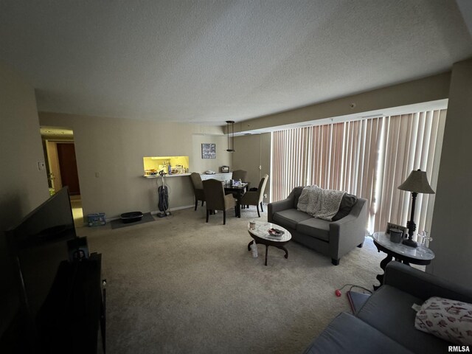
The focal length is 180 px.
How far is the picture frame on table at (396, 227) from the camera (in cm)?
218.4
